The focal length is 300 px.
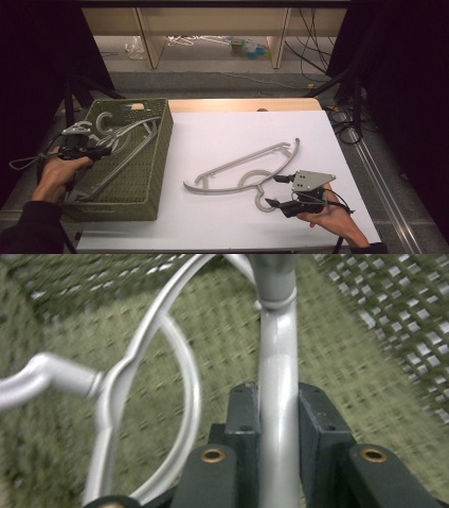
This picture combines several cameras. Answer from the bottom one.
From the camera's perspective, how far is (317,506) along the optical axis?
0.08 metres

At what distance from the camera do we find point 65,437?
0.21 m

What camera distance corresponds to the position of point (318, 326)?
24.3cm

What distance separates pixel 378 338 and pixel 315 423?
7.39 inches

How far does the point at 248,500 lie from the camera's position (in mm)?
78

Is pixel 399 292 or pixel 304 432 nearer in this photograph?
pixel 304 432

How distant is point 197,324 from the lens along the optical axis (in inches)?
9.97

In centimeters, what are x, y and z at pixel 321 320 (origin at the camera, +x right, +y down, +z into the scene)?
(8.1, -5.0, 24.6)

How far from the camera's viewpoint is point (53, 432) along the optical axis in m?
0.20

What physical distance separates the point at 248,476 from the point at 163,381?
16.2cm

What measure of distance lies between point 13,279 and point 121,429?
0.439 ft

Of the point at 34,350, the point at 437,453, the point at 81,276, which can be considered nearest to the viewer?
the point at 437,453

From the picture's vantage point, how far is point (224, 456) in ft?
0.24

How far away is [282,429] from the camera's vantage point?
0.302ft

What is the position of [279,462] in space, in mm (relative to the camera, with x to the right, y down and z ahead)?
(16, 24, 86)

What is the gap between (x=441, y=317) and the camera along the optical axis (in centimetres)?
17.7

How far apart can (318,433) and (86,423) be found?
0.616ft

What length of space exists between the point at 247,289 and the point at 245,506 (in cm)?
22.1

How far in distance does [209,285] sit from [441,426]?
21.4 cm

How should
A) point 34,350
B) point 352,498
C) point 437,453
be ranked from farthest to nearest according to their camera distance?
point 34,350 > point 437,453 > point 352,498

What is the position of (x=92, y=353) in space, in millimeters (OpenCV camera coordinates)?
(-102, -21, 245)

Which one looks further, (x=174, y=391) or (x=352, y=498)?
(x=174, y=391)

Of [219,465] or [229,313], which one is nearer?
[219,465]
